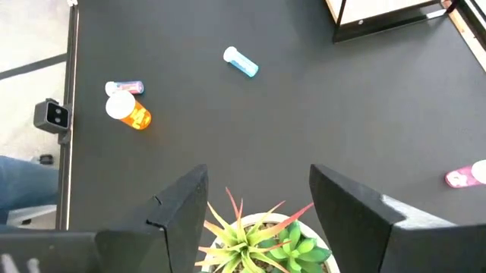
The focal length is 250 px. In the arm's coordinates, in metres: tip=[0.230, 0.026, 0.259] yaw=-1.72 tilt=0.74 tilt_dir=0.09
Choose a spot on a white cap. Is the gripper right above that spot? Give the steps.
White cap: pixel (120, 103)
Spot straight below the gripper: (287, 210)
Error right in the picture ≈ -0.250 m
Error up in the picture ≈ 0.159 m
Picture right, in the arm's axes = (cos(yaw), sin(yaw)) = (cos(-1.72), sin(-1.72)) = (-0.149, -0.989)
Picture up, in the arm's axes = (-sin(yaw), cos(yaw)) = (0.989, -0.149)
Move = error right * picture right + error up * picture up = -0.250 * (-0.149, -0.989) + 0.159 * (0.989, -0.149) = (0.195, 0.224) m
Target = tip + move = (0.230, 0.026) + (0.195, 0.224) = (0.425, 0.250) m
Distance to move = sqrt(0.195^2 + 0.224^2) = 0.297 m
Lined up (within 0.02 m)? 0.297 >= 0.02, so no
